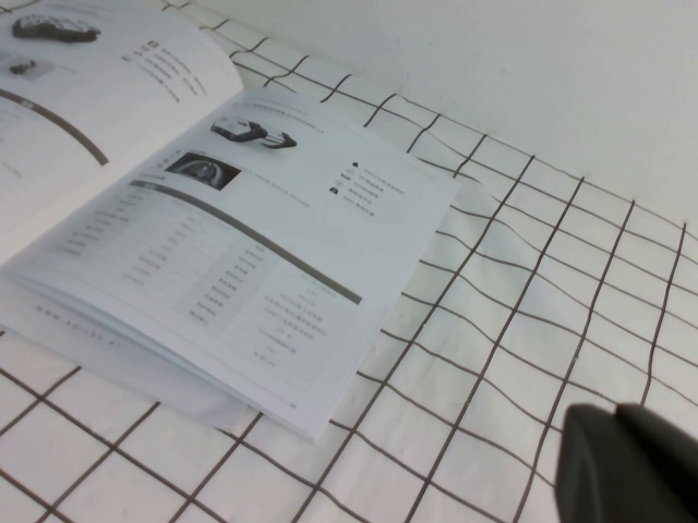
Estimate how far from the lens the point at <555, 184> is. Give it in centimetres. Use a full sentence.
Seen from the camera, the point at <555, 184> lies at a depth of 56.5 centimetres.

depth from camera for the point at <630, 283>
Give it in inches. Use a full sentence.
Measured from the camera, the point at <630, 283> is 19.6 inches away.

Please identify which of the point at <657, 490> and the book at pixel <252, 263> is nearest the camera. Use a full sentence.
The point at <657, 490> and the book at pixel <252, 263> differ in depth, and the closer of them is the point at <657, 490>.

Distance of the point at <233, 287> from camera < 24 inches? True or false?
true

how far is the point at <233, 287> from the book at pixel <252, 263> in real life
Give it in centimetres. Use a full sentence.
The distance from the book at pixel <252, 263> to the point at <233, 287> is 2.4 centimetres.

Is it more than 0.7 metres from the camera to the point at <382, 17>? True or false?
false

